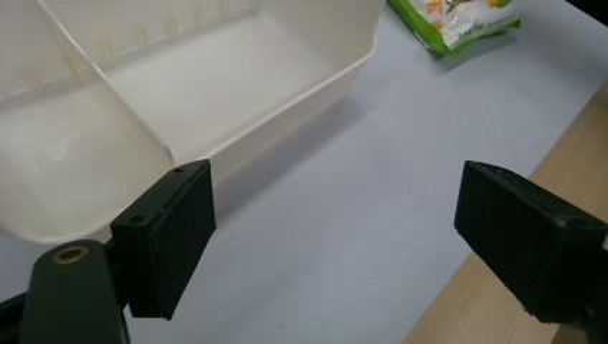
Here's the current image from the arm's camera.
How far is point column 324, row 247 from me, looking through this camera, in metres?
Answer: It's roughly 0.192 m from the lens.
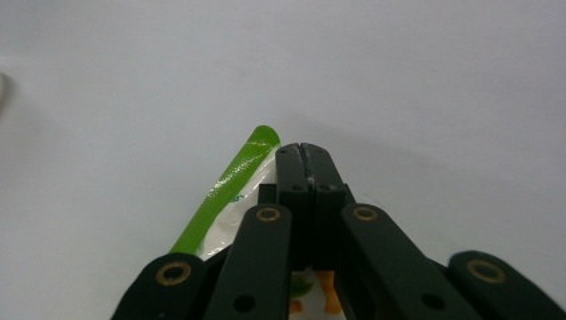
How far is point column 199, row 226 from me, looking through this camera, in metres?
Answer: It's roughly 0.108 m from the lens.
